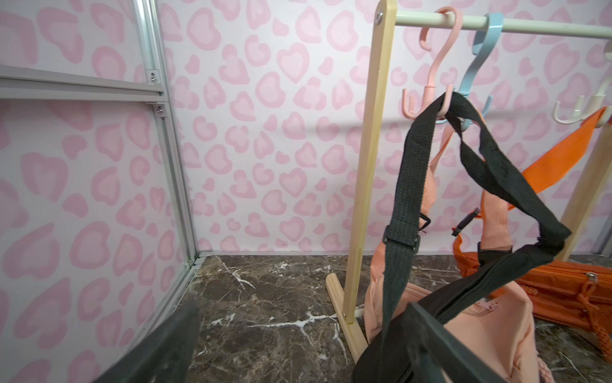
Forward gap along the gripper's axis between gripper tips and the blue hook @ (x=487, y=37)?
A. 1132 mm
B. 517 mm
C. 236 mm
C
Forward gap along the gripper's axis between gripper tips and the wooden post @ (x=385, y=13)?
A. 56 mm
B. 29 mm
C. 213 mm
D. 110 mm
C
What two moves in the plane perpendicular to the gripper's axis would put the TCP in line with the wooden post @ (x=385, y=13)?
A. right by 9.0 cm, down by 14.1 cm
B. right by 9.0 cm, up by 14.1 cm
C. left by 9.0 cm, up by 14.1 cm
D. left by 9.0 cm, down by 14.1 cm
B
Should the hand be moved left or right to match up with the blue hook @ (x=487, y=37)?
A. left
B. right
B
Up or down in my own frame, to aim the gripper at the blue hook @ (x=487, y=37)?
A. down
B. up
B
